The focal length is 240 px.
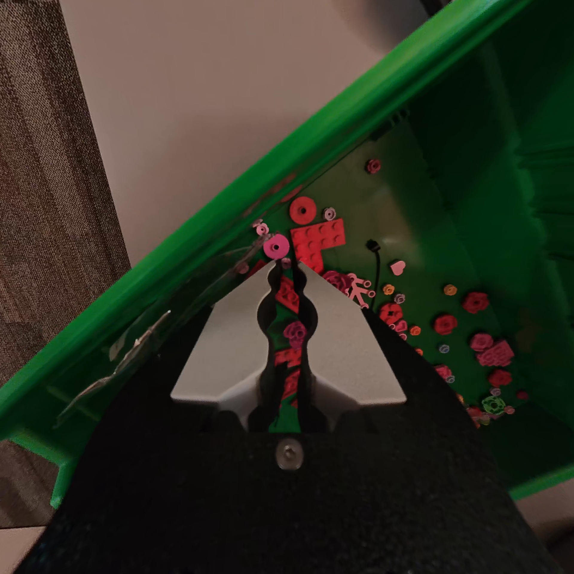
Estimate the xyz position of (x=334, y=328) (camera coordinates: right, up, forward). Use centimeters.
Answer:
(1.7, -1.5, 8.6)

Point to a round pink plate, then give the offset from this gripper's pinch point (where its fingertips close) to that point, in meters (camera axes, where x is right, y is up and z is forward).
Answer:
[276, 246], offset (-0.007, 0.010, -0.003)

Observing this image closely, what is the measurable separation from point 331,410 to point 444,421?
0.092 ft

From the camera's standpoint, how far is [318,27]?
115mm

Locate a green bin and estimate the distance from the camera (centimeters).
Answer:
[192,248], 5.3 centimeters

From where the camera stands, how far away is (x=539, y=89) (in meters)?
0.075

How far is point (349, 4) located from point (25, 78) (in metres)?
1.177

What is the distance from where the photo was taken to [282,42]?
4.59 inches

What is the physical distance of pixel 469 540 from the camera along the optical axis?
0.130 feet

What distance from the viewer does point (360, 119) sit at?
0.158 feet

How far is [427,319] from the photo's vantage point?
177 millimetres

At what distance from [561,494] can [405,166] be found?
1.378 ft

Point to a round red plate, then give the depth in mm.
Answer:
(302,210), 143 mm

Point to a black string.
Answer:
(378, 265)

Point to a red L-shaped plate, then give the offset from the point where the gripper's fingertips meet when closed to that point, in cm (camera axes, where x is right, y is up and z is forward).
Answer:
[317,242], offset (1.8, 1.2, -0.4)

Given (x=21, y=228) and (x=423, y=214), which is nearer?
(x=423, y=214)

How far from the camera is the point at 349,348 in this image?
7.9 cm

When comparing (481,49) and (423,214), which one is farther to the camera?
(423,214)

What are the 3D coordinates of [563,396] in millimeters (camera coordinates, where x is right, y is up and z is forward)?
(195, -78, 170)

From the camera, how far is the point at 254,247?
5.72 inches

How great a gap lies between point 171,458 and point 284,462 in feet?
0.076

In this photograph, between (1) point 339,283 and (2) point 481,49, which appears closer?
(2) point 481,49
